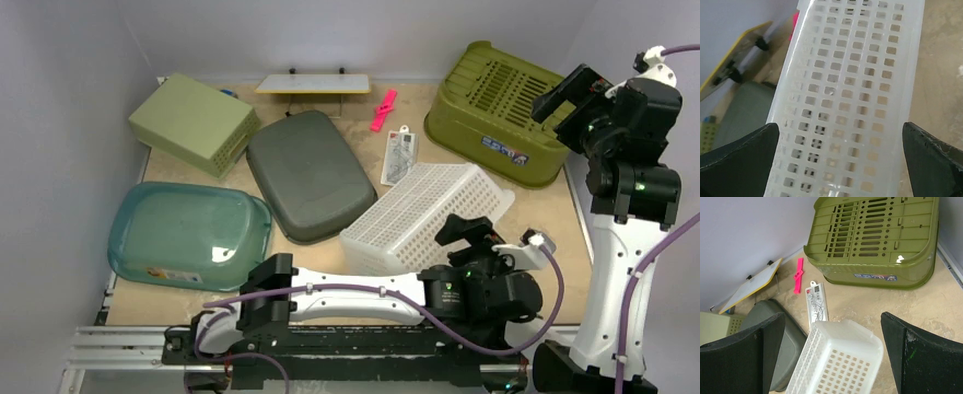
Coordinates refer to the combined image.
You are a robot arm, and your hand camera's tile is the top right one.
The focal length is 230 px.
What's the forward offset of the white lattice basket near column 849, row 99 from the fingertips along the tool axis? 32 mm or so.
